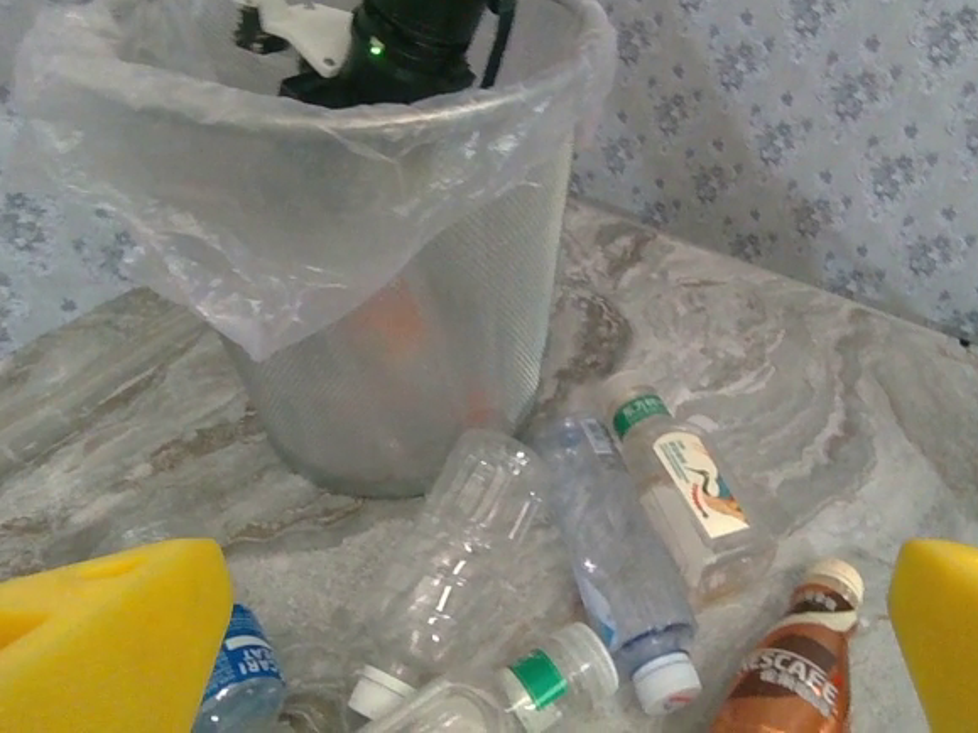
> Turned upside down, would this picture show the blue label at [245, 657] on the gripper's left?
No
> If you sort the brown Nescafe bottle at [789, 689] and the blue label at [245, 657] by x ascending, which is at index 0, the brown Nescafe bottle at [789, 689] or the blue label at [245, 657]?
The blue label
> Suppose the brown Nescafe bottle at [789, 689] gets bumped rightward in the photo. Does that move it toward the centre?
No
